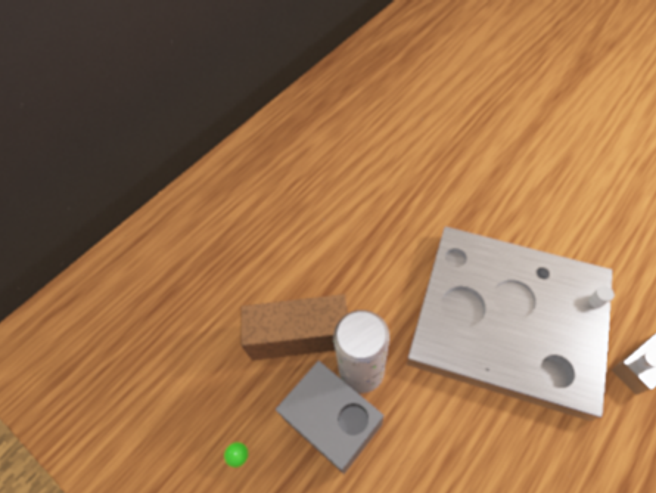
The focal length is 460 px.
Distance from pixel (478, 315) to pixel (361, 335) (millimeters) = 198
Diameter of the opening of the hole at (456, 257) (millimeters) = 28
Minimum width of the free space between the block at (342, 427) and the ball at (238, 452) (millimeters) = 48
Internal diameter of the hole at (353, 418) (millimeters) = 31
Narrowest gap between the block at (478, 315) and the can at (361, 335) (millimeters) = 28
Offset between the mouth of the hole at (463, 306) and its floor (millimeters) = 12
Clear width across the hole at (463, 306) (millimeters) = 55
